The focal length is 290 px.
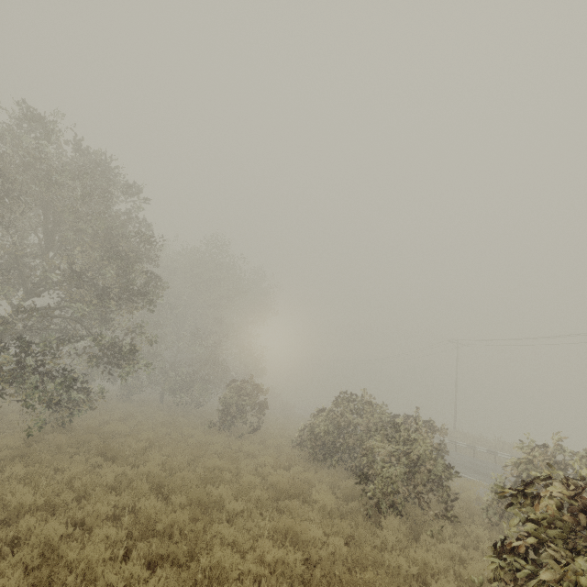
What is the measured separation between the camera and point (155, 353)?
24.8 meters

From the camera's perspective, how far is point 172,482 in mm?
7902

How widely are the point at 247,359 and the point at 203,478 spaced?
94.1ft

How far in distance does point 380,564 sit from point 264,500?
3465mm

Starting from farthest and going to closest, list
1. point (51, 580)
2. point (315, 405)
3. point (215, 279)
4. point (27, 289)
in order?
point (315, 405)
point (215, 279)
point (27, 289)
point (51, 580)

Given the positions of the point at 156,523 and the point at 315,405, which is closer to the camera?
the point at 156,523

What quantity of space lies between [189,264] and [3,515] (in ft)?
75.8

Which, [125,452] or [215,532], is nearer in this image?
[215,532]

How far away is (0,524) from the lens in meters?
5.74

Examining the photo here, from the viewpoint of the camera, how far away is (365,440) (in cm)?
1148

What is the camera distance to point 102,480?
784cm

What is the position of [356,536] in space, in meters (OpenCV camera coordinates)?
(1.39, 5.37, 6.50)

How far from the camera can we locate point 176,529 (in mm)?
5809

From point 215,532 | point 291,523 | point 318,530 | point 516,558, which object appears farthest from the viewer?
point 318,530

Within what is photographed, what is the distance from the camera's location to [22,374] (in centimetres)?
907

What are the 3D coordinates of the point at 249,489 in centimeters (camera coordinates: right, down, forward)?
(-130, 573, 859)

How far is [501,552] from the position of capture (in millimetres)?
3859

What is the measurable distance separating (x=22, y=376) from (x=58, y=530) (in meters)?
5.81

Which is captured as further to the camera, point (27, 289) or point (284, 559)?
point (27, 289)

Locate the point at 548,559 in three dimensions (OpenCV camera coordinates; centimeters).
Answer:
(258, 269, 297)

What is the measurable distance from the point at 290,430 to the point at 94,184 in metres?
18.9

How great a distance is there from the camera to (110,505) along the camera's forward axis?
20.3 feet

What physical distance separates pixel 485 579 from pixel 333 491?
5123mm
